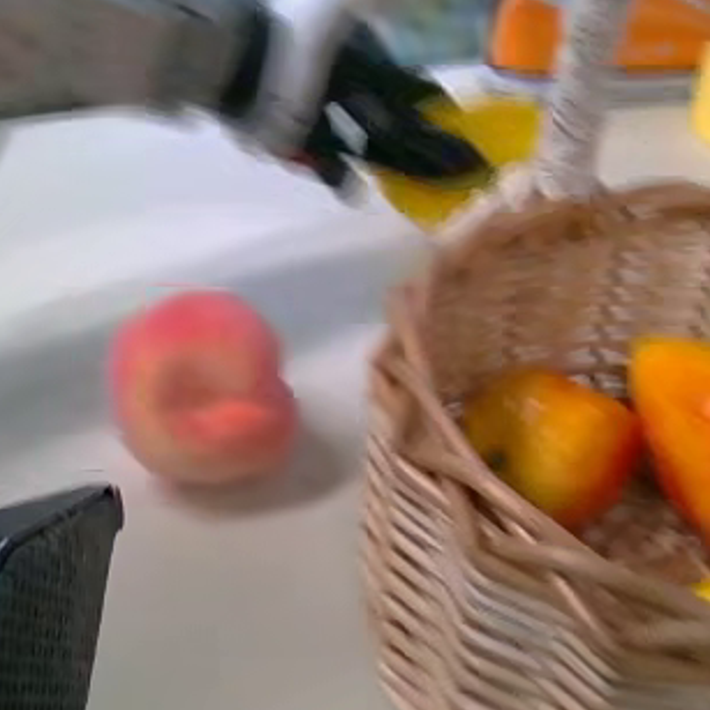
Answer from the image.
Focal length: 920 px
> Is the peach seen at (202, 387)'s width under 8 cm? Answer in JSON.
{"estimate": true}
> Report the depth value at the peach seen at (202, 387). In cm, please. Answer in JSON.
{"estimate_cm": 29.5}
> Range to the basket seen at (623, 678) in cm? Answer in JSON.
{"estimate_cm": 17.3}
